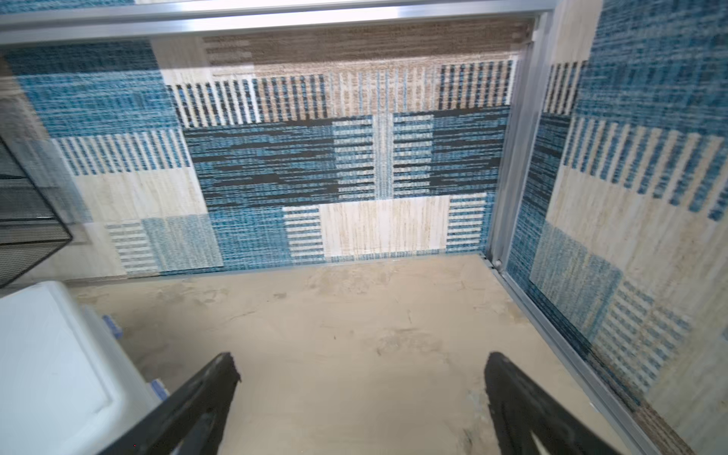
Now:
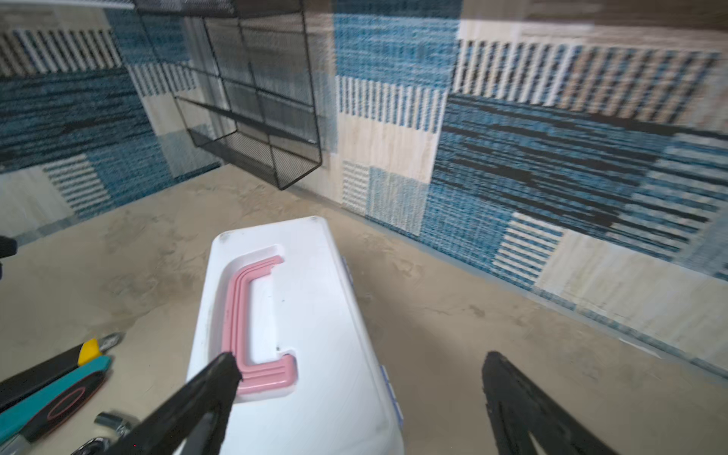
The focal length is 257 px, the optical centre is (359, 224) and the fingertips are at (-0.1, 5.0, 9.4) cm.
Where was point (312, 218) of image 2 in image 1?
[34, 285]
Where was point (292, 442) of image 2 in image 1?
out of view
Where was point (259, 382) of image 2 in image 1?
out of view
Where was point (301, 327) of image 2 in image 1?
out of view
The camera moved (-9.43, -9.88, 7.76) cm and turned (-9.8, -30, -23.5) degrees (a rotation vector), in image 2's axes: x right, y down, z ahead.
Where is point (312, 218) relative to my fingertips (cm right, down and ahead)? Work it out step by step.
Same point in image 1: (34, 285)
Lens distortion: small
With the camera's turn undone = (34, 285) rotated by (9.8, 30, 23.5) degrees = (262, 159)
Disparity in y = 159 - 218 = -59 px
Pixels from centre = 159 - 224 = -65 px
Depth = (focal length × move down - pixels from centre × move ahead) / disparity = (257 × (-9.88) - (-65) × 7.76) / (-59) = (-2539.16 - (-504.4)) / (-59) = -2034.76 / (-59) = 34.5 cm
Right of the camera = (x - centre x) × depth / focal length = (312 - 359) × 34.5 / 257 = -6.3 cm
Down from the camera = (y - centre y) × depth / focal length = (218 - 224) × 34.5 / 257 = -0.8 cm
From the fingertips = (right, down, depth) - fingertips = (-6.3, -0.8, 34.5) - (-0.1, 5.0, 9.4) = (-6.2, -5.8, 25.1) cm
Is that point where the fingertips would close? no
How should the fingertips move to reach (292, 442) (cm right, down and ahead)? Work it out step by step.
Same point in image 1: out of view, so can't triangulate
Depth ≈ 15.9 cm
Right of the camera ≈ -4.2 cm
Down from the camera ≈ 12.7 cm
From the fingertips = (right, down, depth) - fingertips = (-4.2, 12.7, 15.9) - (-0.1, 5.0, 9.4) = (-4.1, 7.7, 6.5) cm
Is that point where the fingertips would close? no
